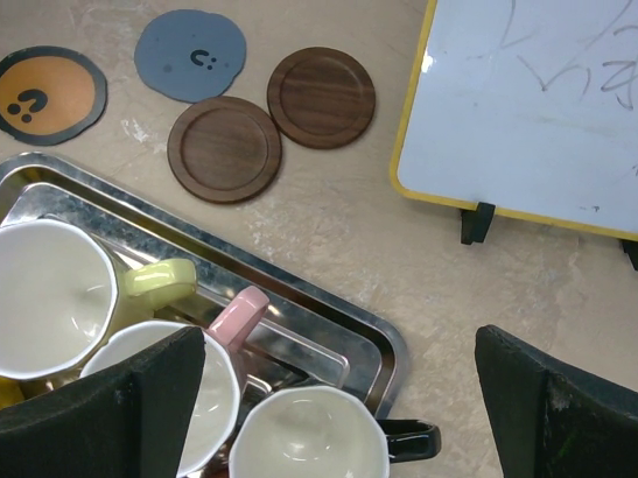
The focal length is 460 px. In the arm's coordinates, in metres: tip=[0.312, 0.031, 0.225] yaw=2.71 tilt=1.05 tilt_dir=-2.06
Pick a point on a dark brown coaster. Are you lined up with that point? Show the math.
Dark brown coaster: at (320, 88)
Going straight down, the gripper lands at: (313, 347)
Error right in the picture ≈ 0.004 m
Error up in the picture ≈ 0.214 m
Picture right, in the arm's axes = (cos(yaw), sin(yaw)) = (cos(2.71), sin(2.71)) = (-0.908, 0.418)
Picture up, in the arm's axes = (-sin(yaw), cos(yaw)) = (-0.418, -0.908)
Move = error right × picture right + error up × picture up = 0.004 × (-0.908, 0.418) + 0.214 × (-0.418, -0.908) = (-0.093, -0.193) m
Goal = tip + move = (0.312, 0.031) + (-0.093, -0.193) = (0.219, -0.162) m
Length of the move = √((-0.093)² + (-0.193)²) = 0.214 m
Lined up (within 0.02 m)? 0.214 ≥ 0.02, so no
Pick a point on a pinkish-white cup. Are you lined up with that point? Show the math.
Pinkish-white cup: at (224, 379)
Going straight down, the gripper lands at: (313, 347)
Error right in the picture ≈ -0.052 m
Error up in the picture ≈ -0.019 m
Picture right, in the arm's axes = (cos(yaw), sin(yaw)) = (cos(2.71), sin(2.71)) = (-0.908, 0.418)
Picture up, in the arm's axes = (-sin(yaw), cos(yaw)) = (-0.418, -0.908)
Move = error right × picture right + error up × picture up = -0.052 × (-0.908, 0.418) + (-0.019) × (-0.418, -0.908) = (0.055, -0.004) m
Goal = tip + move = (0.312, 0.031) + (0.055, -0.004) = (0.367, 0.027) m
Length of the move = √(0.055² + (-0.004)²) = 0.055 m
Lined up (within 0.02 m)? 0.055 ≥ 0.02, so no
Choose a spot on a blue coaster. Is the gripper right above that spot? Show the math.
Blue coaster: at (190, 51)
Going straight down, the gripper lands at: (313, 347)
Error right in the picture ≈ -0.104 m
Error up in the picture ≈ 0.243 m
Picture right, in the arm's axes = (cos(yaw), sin(yaw)) = (cos(2.71), sin(2.71)) = (-0.908, 0.418)
Picture up, in the arm's axes = (-sin(yaw), cos(yaw)) = (-0.418, -0.908)
Move = error right × picture right + error up × picture up = -0.104 × (-0.908, 0.418) + 0.243 × (-0.418, -0.908) = (-0.007, -0.264) m
Goal = tip + move = (0.312, 0.031) + (-0.007, -0.264) = (0.305, -0.233) m
Length of the move = √((-0.007)² + (-0.264)²) = 0.264 m
Lined up (within 0.02 m)? 0.264 ≥ 0.02, so no
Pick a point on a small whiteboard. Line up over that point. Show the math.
Small whiteboard: at (556, 111)
Going straight down, the gripper lands at: (313, 347)
Error right in the picture ≈ 0.172 m
Error up in the picture ≈ 0.167 m
Picture right, in the arm's axes = (cos(yaw), sin(yaw)) = (cos(2.71), sin(2.71)) = (-0.908, 0.418)
Picture up, in the arm's axes = (-sin(yaw), cos(yaw)) = (-0.418, -0.908)
Move = error right × picture right + error up × picture up = 0.172 × (-0.908, 0.418) + 0.167 × (-0.418, -0.908) = (-0.226, -0.080) m
Goal = tip + move = (0.312, 0.031) + (-0.226, -0.080) = (0.086, -0.049) m
Length of the move = √((-0.226)² + (-0.080)²) = 0.240 m
Lined up to begin with (within 0.02 m)? 0.240 ≥ 0.02, so no
